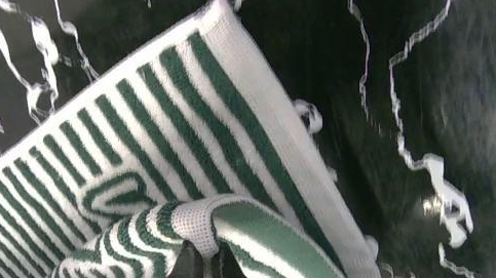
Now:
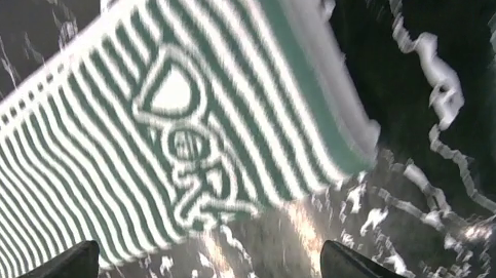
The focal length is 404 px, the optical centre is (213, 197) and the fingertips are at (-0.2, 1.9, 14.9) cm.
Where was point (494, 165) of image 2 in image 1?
out of view
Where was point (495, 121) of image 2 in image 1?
out of view
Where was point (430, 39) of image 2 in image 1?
[437, 160]
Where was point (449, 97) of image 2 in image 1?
[462, 218]
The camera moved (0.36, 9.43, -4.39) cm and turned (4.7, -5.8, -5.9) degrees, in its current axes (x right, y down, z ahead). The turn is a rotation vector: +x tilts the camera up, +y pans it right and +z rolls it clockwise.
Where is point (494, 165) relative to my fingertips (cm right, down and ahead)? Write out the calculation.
Same point in image 1: out of view, so can't triangulate
Depth by eye ≈ 22.7 cm
Right of the camera ≈ 16.0 cm
Down from the camera ≈ -1.8 cm
Offset = (right, down, depth) - fingertips = (16.0, -1.8, 22.7) - (-0.2, 1.9, 14.9) = (16.2, -3.7, 7.8) cm
If I closed now, would that point be between the fingertips? no
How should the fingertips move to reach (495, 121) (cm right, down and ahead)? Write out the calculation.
Same point in image 1: out of view, so can't triangulate
Depth by eye ≈ 21.8 cm
Right of the camera ≈ 15.5 cm
Down from the camera ≈ -4.2 cm
Offset = (right, down, depth) - fingertips = (15.5, -4.2, 21.8) - (-0.2, 1.9, 14.9) = (15.7, -6.1, 6.9) cm
If I closed now, would that point be between the fingertips? no
